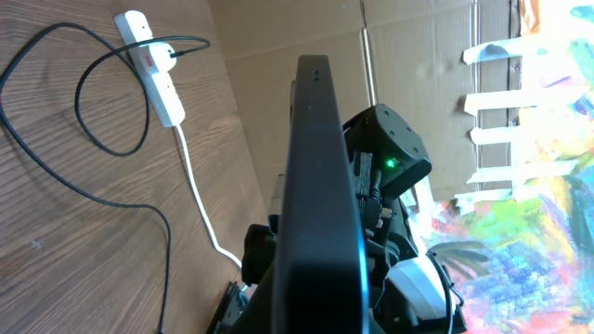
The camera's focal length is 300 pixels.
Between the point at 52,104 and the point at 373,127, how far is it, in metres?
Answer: 0.392 metres
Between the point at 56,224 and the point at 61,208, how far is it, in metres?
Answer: 0.021 metres
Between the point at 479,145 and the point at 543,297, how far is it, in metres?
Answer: 0.692 metres
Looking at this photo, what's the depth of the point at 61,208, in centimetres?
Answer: 36.2 centimetres
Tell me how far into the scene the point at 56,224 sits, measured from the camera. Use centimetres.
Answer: 35.1 centimetres
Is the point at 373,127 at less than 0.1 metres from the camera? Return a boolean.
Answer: false
